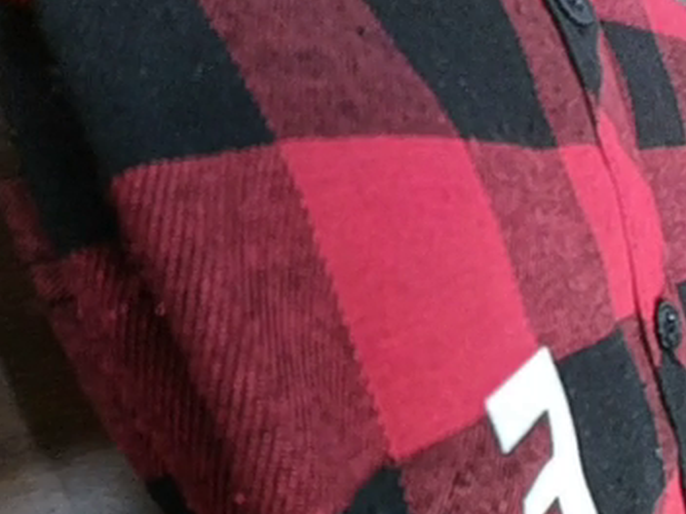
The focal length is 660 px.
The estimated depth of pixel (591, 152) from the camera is 5.3 in.
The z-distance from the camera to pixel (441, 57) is 4.3 in.
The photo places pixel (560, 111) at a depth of 5.1 in.
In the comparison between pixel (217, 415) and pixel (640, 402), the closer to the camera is pixel (217, 415).
